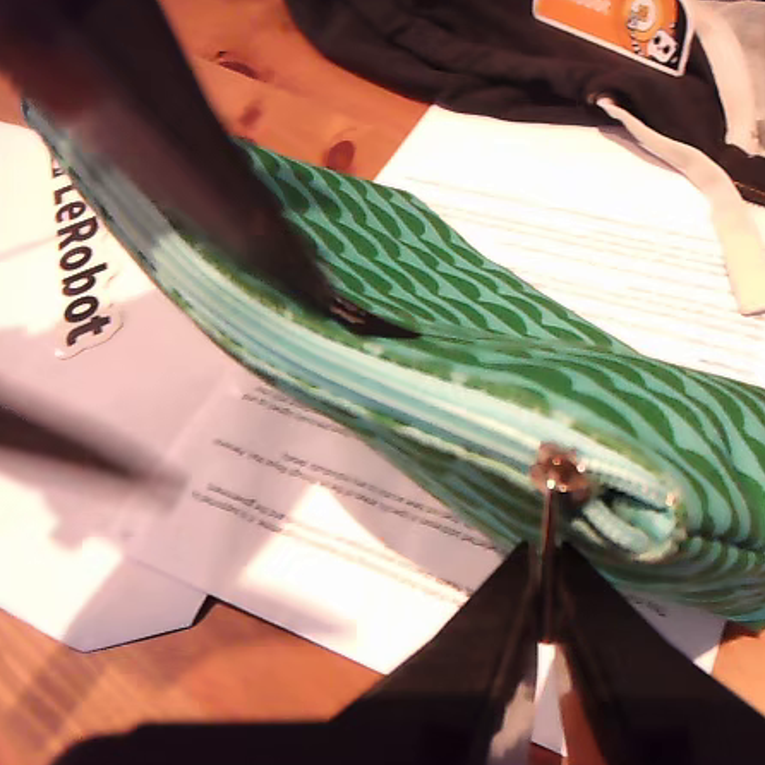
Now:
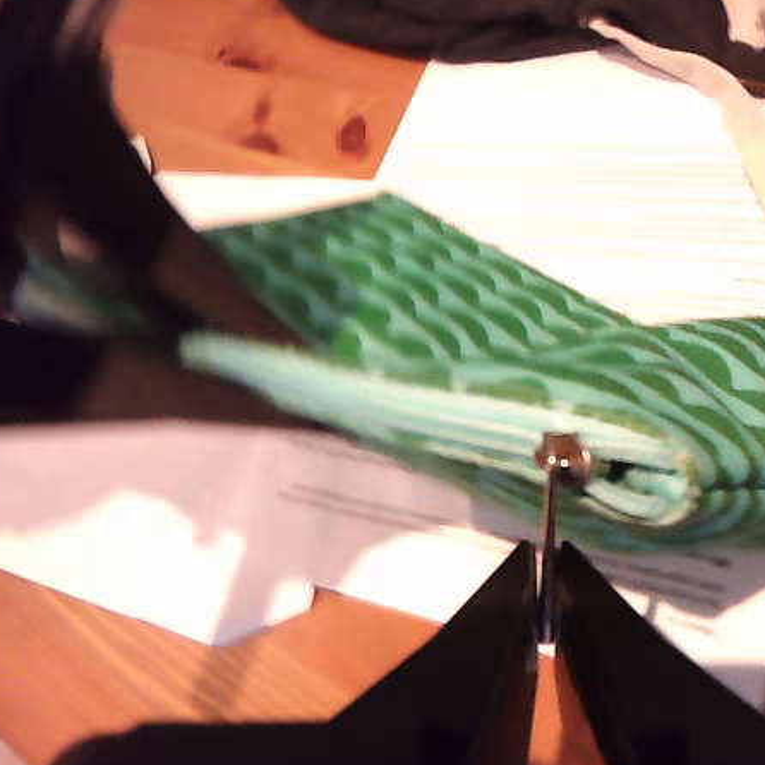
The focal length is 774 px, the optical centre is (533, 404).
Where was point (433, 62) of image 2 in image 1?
[436, 106]
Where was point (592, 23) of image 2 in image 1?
[600, 100]
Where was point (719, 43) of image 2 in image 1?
[716, 143]
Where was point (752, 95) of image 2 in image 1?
[740, 195]
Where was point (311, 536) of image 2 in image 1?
[216, 544]
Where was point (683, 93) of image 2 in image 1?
[675, 182]
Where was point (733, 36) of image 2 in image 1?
[728, 140]
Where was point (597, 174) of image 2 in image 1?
[579, 240]
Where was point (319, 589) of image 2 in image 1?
[213, 599]
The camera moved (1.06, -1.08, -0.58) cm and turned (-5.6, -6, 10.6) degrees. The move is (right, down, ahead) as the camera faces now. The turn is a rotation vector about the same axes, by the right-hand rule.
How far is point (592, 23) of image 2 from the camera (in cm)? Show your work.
Match in image 1: (600, 100)
Lens distortion: small
With the camera's turn undone = (600, 100) rotated by (5.6, 6, -10.6) degrees = (619, -10)
Disparity in y = -10 − 23 = -33 px
Pixels from centre = -10 − 404 = -414 px
Depth = (focal length × move down − pixels from centre × move ahead) ÷ disparity = (774 × (-1.08) − (-414) × (-0.58)) ÷ (-33) = (-835.92 − 240.12) ÷ (-33) = -1076.04 ÷ (-33) = 32.6 cm
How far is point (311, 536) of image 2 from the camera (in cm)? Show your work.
Match in image 1: (216, 544)
Lens distortion: small
With the camera's turn undone = (216, 544) rotated by (5.6, 6, -10.6) degrees = (333, 510)
Disparity in y = 510 − 536 = -26 px
Pixels from centre = 510 − 404 = 106 px
Depth = (focal length × move down − pixels from centre × move ahead) ÷ disparity = (774 × (-1.08) − 106 × (-0.58)) ÷ (-26) = (-835.92 − (-61.48)) ÷ (-26) = -774.44 ÷ (-26) = 29.8 cm
